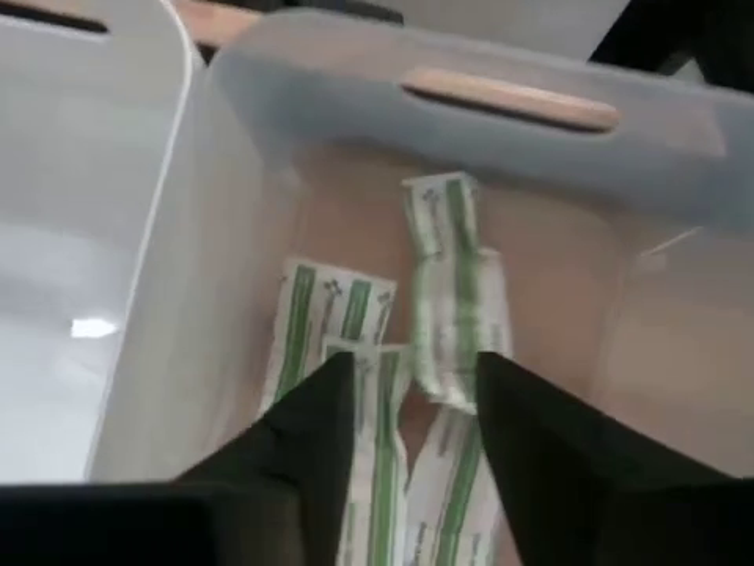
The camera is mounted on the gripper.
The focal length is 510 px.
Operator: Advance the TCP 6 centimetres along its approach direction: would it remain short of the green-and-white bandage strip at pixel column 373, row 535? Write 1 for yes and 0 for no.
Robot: 0
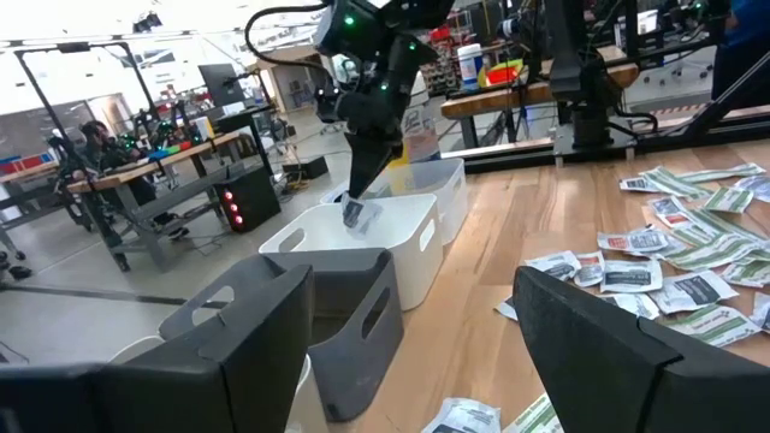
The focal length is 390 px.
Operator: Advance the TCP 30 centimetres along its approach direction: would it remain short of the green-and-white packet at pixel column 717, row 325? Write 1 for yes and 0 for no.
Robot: 0
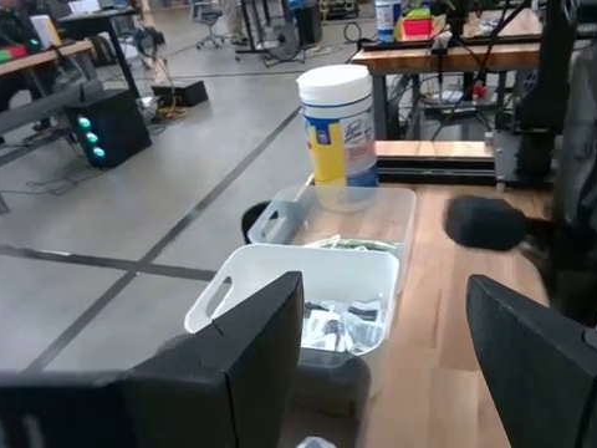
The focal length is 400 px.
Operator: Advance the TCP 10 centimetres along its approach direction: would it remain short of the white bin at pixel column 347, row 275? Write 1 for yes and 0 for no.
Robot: 1
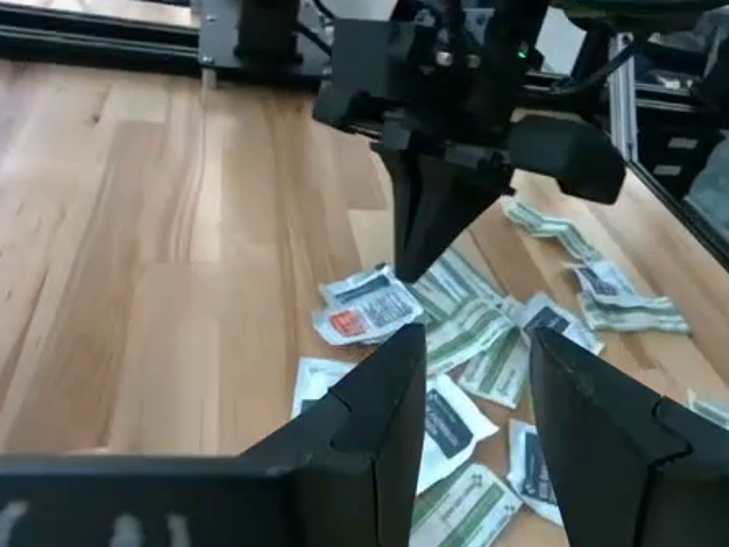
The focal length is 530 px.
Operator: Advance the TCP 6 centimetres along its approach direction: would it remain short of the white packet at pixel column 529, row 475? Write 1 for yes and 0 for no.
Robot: 1
